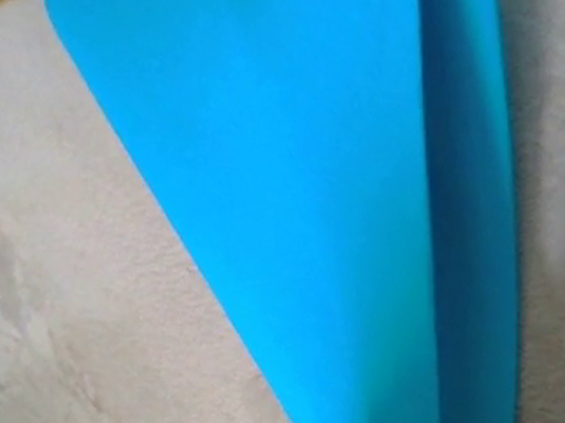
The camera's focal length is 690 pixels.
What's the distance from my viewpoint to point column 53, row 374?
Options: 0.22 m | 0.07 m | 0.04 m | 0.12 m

0.22 m

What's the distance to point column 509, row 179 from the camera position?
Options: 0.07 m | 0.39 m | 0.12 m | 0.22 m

0.07 m

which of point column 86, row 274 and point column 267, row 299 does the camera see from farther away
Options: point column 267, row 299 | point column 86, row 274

point column 86, row 274

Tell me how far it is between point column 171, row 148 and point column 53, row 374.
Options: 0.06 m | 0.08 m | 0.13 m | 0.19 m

0.13 m

